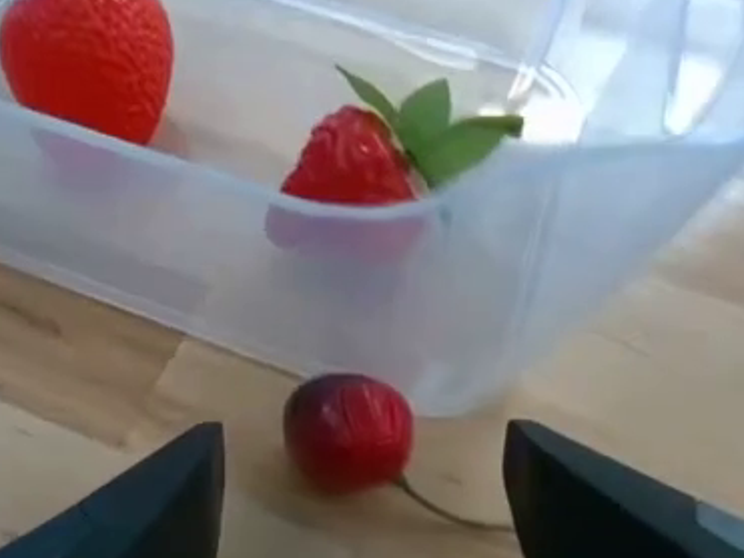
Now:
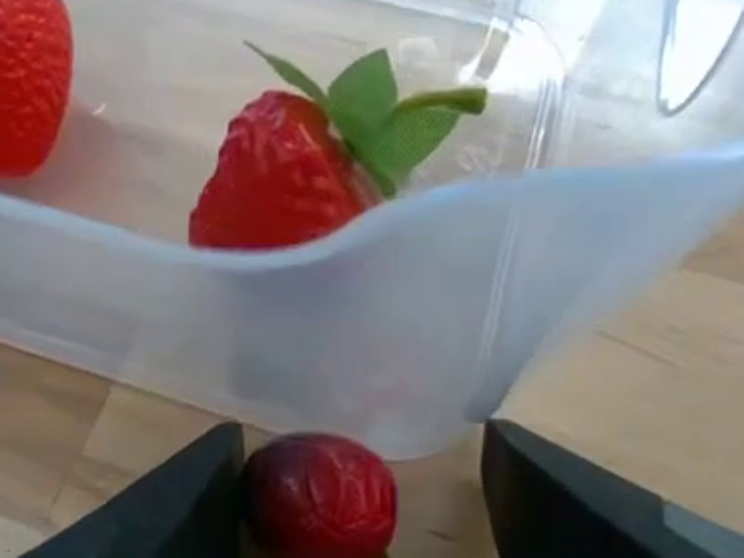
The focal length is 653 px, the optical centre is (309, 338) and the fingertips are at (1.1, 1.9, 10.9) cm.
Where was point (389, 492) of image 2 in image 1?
[409, 424]
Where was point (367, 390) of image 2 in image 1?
[407, 354]
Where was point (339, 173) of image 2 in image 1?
[401, 174]
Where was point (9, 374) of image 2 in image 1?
[96, 323]
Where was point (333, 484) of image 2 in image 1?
[364, 409]
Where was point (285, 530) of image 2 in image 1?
[317, 448]
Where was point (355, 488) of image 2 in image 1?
[382, 415]
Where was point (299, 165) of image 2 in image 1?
[371, 164]
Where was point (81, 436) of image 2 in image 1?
[153, 376]
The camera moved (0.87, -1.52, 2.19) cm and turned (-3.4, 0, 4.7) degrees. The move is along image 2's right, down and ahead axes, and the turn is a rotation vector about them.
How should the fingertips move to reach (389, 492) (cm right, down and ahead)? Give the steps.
In image 1: (409, 424)
Lens distortion: small
Without the rotation = (409, 424) rotated by (3.4, 0, -4.7) degrees = (414, 376)
Parallax in y = 376 − 492 = -116 px
Pixels from centre = 376 − 338 = 38 px
Depth = (focal length × move down − pixels from centre × move ahead) / parallax = (653 × (-1.52) − 38 × 2.19) / (-116) = (-992.56 − 83.22) / (-116) = -1075.78 / (-116) = 9.3 cm
Right of the camera = (x − centre x) × depth / focal length = (389 − 309) × 9.3 / 653 = 1.1 cm
Down from the camera = (y − centre y) × depth / focal length = (492 − 338) × 9.3 / 653 = 2.2 cm
Offset = (right, down, depth) − fingertips = (1.1, 2.2, 9.3) − (1.1, 1.9, 10.9) = (0.0, 0.3, -1.6) cm
Would closing now pinch that exact spot? yes
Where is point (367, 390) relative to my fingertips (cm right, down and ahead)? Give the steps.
In image 1: (407, 354)
Lens distortion: small
Without the rotation = (407, 354) rotated by (3.4, 0, -4.7) degrees = (406, 307)
Parallax in y = 307 − 390 = -83 px
Pixels from centre = 307 − 338 = -31 px
Depth = (focal length × move down − pixels from centre × move ahead) / parallax = (653 × (-1.52) − (-31) × 2.19) / (-83) = (-992.56 − (-67.89)) / (-83) = -924.67 / (-83) = 11.1 cm
Right of the camera = (x − centre x) × depth / focal length = (367 − 309) × 11.1 / 653 = 1.0 cm
Down from the camera = (y − centre y) × depth / focal length = (390 − 338) × 11.1 / 653 = 0.9 cm
Offset = (right, down, depth) − fingertips = (1.0, 0.9, 11.1) − (1.1, 1.9, 10.9) = (-0.1, -1.0, 0.2) cm
Would closing now pinch that exact spot? maybe
